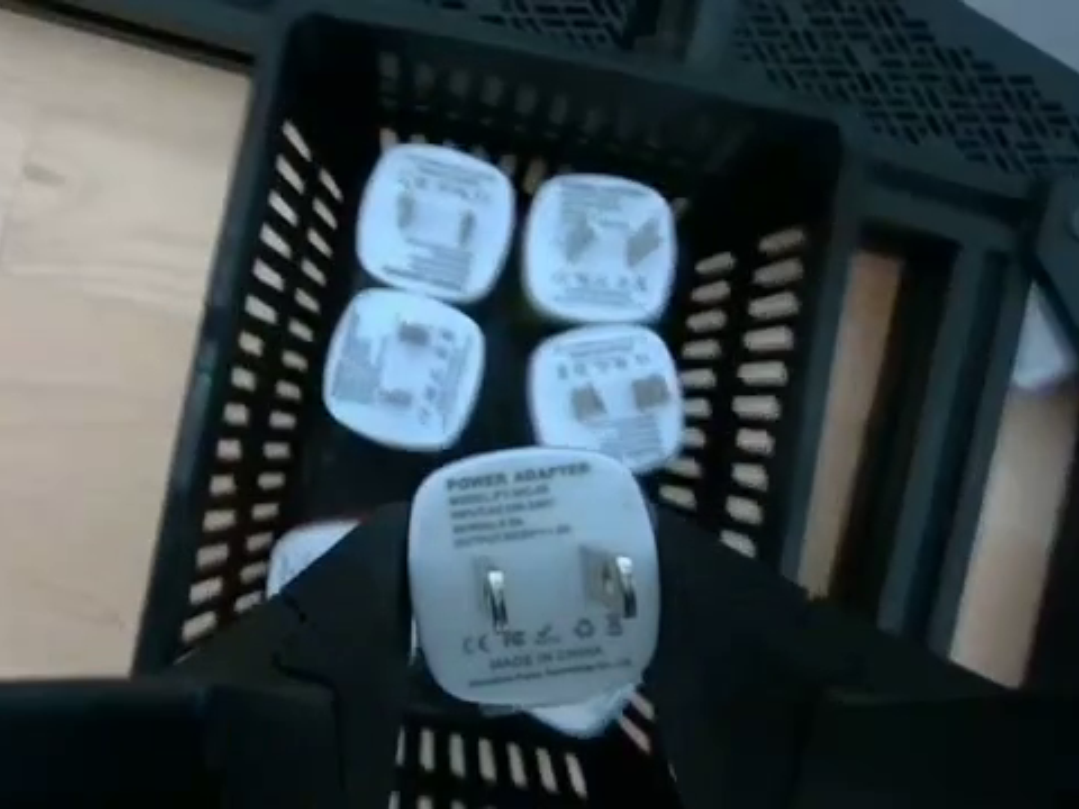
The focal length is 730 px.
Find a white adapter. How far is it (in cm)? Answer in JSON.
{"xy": [527, 578], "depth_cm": 8.9}
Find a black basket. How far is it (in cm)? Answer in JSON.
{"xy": [246, 385], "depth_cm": 14.9}
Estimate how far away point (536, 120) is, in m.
0.151
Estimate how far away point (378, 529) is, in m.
0.094
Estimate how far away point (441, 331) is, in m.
0.146
